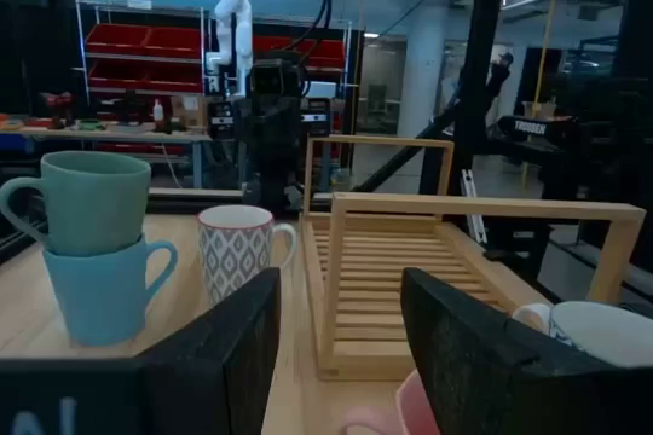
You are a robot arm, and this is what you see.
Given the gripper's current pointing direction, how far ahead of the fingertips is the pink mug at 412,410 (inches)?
Around 3.2 inches forward.
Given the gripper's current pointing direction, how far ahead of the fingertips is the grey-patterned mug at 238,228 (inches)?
Around 11.0 inches forward.
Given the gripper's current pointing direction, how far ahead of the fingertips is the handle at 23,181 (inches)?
Around 8.4 inches forward.
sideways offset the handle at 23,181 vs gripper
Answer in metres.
About 0.250 metres left.
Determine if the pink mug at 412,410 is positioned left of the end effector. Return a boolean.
False
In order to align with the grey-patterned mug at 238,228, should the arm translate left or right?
Left, as far as I can tell.
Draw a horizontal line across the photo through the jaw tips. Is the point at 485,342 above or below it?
In the photo, the point at 485,342 is below the jaw tips.
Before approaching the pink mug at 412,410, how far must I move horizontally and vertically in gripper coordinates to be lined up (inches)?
To line the gripper up with the pink mug at 412,410 in its own frame, it should move 1.9 inches right and 5.1 inches down.
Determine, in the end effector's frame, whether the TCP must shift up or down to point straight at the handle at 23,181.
In the gripper's frame, pointing straight at the handle at 23,181 requires the gripper to move down.
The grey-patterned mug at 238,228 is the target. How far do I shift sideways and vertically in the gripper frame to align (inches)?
Move the gripper 3.4 inches left and 3.6 inches down.
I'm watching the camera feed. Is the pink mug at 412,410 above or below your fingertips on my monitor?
The pink mug at 412,410 appears below the fingertips in the 2D image.
